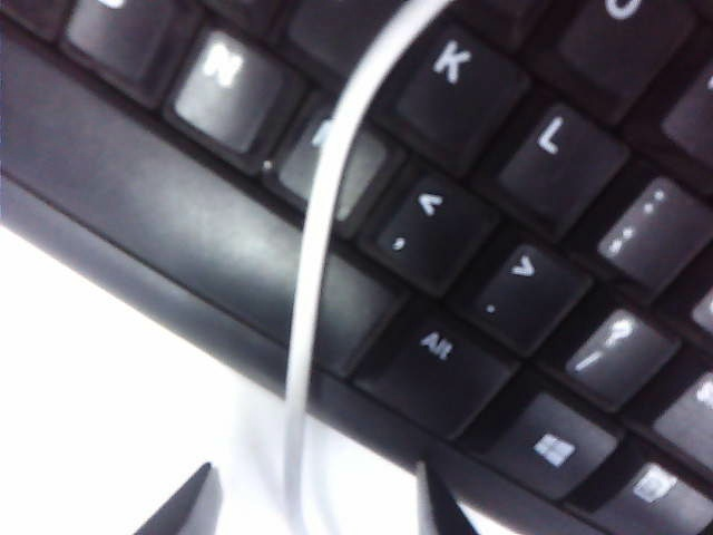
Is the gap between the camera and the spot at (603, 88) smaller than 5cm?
no

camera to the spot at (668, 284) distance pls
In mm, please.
88

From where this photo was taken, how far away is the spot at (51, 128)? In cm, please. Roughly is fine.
9

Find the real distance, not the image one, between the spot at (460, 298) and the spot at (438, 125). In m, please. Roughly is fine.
0.03

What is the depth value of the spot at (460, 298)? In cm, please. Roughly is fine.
9

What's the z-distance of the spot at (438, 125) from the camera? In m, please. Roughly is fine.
0.08

